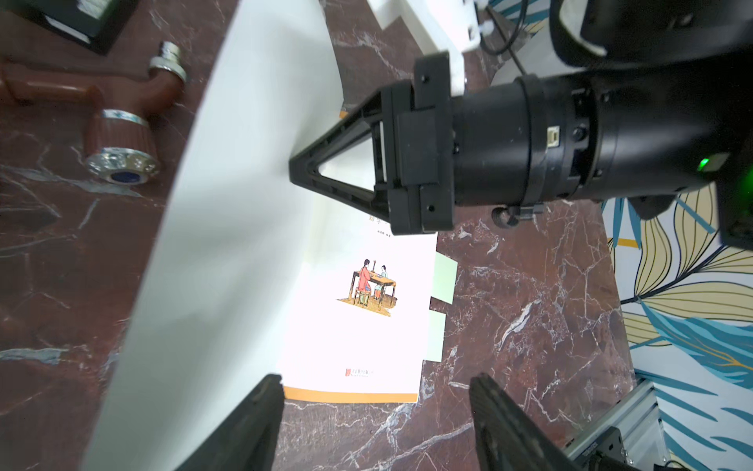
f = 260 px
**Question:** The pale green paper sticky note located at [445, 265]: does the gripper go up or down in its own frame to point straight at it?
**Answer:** down

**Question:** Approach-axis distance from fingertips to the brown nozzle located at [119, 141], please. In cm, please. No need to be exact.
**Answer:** 11 centimetres

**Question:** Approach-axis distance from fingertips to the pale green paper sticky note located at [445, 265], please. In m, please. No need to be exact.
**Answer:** 0.22 metres

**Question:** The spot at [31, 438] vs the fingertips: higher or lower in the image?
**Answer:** lower

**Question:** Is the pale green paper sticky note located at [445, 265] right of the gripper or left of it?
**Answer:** right

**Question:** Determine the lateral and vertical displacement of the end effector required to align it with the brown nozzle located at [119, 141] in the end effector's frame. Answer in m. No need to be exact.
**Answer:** 0.16 metres to the left, then 0.06 metres up

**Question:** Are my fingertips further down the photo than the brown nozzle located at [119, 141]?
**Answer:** yes

